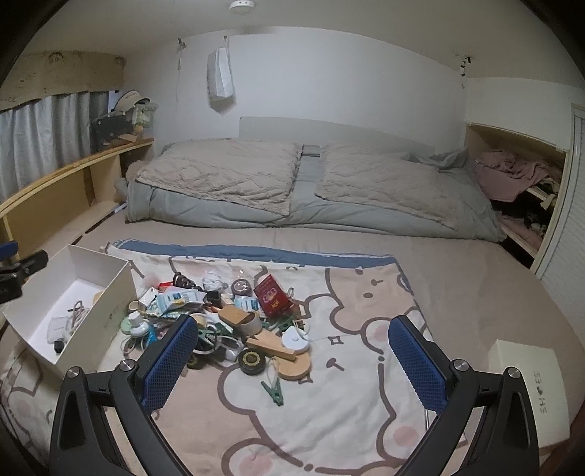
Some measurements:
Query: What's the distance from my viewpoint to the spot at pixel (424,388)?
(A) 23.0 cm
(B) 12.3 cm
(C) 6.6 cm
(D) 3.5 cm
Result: (C) 6.6 cm
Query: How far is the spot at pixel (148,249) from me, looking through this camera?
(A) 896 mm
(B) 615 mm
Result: (B) 615 mm
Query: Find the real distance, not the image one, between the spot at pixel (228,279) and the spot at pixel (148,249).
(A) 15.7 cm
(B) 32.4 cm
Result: (B) 32.4 cm
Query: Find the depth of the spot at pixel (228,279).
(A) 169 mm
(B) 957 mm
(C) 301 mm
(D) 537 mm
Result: (D) 537 mm
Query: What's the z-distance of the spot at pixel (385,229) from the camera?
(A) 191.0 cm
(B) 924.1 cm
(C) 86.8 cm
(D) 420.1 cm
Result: (C) 86.8 cm
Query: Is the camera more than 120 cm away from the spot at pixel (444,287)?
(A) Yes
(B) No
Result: (B) No
